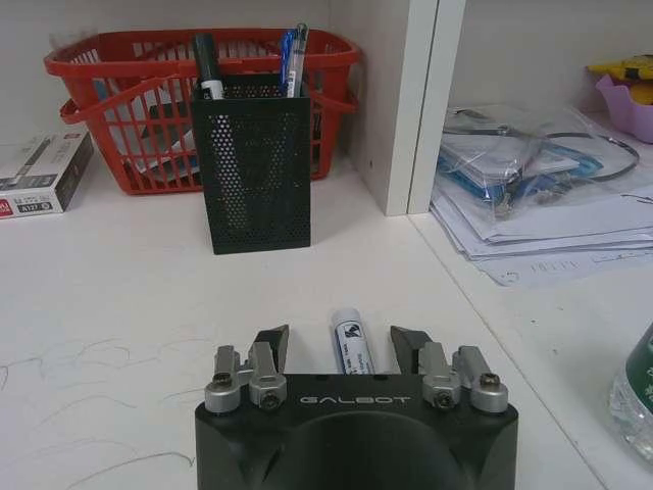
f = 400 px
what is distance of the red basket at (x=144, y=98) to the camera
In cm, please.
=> 29.9 centimeters
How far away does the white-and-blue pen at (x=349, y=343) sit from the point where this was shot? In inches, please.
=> 8.2 inches
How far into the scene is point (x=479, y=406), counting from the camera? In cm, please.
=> 11.7 centimeters
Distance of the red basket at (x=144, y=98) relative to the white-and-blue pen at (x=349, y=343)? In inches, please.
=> 9.3 inches
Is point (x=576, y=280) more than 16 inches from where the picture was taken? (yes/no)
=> no
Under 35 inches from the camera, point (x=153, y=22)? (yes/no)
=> yes
